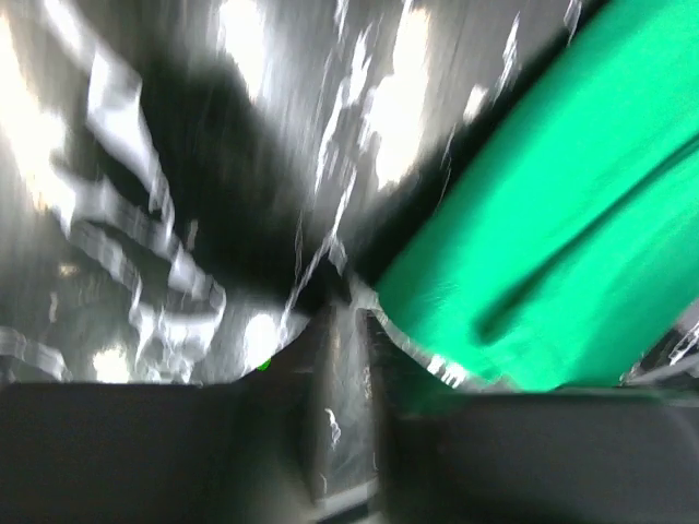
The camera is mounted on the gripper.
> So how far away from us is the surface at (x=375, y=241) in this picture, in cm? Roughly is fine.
14 centimetres
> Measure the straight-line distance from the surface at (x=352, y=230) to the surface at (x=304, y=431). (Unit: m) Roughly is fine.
0.08 metres
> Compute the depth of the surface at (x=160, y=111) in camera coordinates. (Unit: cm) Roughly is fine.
10 centimetres
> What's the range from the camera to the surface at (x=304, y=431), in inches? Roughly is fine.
3 inches
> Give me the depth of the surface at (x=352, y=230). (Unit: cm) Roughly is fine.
14 centimetres
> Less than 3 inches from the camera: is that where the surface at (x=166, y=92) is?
no
